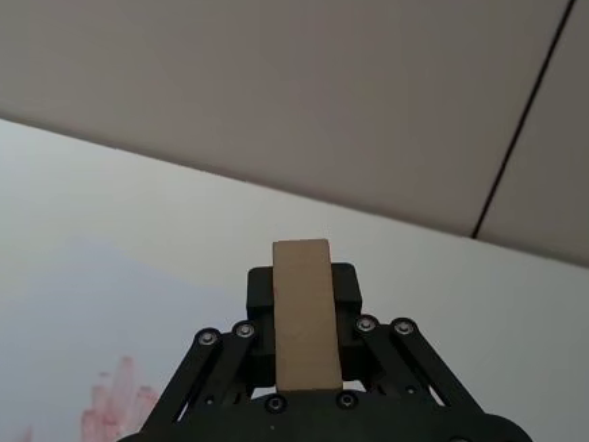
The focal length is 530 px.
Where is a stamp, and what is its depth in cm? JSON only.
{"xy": [303, 316], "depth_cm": 15.1}
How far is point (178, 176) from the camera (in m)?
0.468
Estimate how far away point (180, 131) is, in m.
0.476
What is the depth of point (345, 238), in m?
0.427
